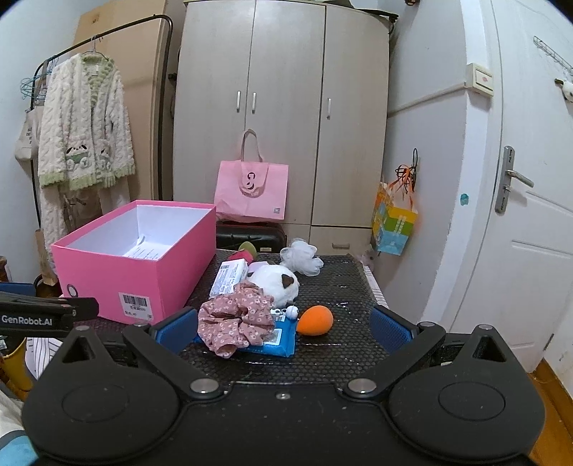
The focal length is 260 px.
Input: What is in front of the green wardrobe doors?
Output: The wardrobe doors are light grey, not green, and a pink bag stands in front of them.
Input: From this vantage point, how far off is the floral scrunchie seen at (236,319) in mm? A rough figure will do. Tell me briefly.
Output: 324 mm.
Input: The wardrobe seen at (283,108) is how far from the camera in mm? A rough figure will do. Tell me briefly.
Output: Somewhere near 1123 mm.
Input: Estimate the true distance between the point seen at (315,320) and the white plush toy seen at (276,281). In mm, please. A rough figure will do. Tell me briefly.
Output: Around 77 mm.
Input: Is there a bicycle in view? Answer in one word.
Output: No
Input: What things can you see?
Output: I can see a pink box, a pink bag, a wardrobe, hanging clothes, a patterned cloth, a round orange object, a white plush toy, a door and a black gripper.
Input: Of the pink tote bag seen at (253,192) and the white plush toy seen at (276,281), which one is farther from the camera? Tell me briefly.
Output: The pink tote bag is deeper.
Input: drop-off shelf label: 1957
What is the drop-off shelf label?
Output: It is 1957.
